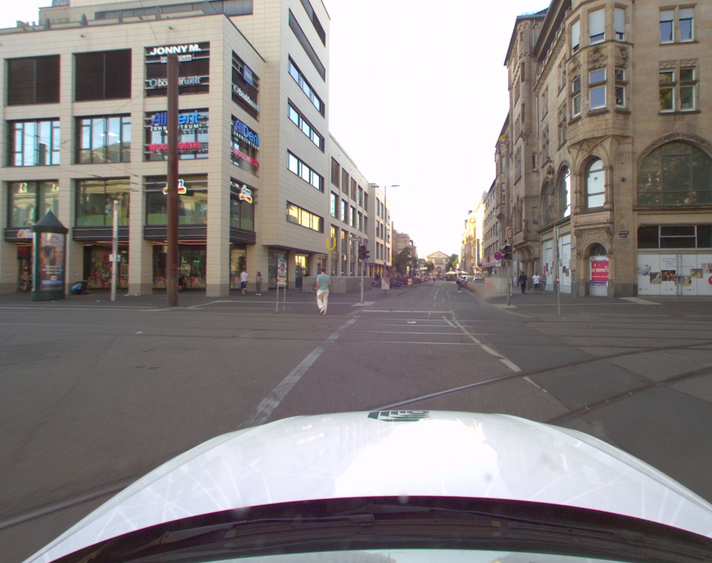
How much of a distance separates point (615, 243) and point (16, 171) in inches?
1587

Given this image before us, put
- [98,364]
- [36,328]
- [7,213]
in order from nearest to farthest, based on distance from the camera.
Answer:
[98,364]
[36,328]
[7,213]

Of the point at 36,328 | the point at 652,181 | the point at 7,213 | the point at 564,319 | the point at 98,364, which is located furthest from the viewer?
the point at 7,213

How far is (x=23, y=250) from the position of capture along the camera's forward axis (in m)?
34.9

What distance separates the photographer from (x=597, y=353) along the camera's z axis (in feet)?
24.2

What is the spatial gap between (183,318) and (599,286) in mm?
21964

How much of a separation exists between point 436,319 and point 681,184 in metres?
17.8

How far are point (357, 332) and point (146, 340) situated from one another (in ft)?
17.2

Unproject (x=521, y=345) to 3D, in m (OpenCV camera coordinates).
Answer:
(3.87, 1.47, 8.34)

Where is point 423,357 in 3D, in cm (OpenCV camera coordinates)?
(135, 146, 724)

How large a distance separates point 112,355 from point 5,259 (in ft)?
98.5

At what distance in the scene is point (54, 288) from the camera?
80.5ft

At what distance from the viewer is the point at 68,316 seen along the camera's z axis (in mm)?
15715

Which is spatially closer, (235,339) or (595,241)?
(235,339)

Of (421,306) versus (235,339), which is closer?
(235,339)

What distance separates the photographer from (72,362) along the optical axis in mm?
7275

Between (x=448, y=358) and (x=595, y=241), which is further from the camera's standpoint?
(x=595, y=241)

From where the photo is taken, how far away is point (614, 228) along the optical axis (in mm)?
19713

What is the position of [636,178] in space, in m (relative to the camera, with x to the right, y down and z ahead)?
(15.97, -5.74, 19.51)

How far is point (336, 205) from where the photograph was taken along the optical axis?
52.8 meters

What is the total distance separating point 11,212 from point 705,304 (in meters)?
44.7

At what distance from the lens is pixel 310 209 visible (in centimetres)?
3696

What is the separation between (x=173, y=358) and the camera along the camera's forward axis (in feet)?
24.6
